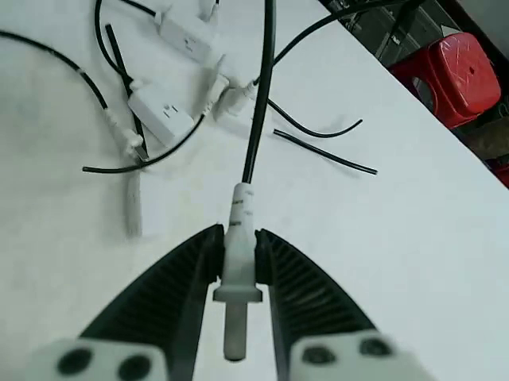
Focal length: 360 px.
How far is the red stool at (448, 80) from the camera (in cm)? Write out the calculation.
Physical span ~ 24.7 cm
Edge pixels: (428, 47), (472, 119)
Apparent span = sqrt((472 - 428)**2 + (119 - 47)**2) = 84 px
Depth = focal length * physical span / apparent span = 360 * 24.7 / 84 = 105.9 cm
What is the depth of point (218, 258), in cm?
12.6
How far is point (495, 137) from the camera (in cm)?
124.9
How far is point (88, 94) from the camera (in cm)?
30.1
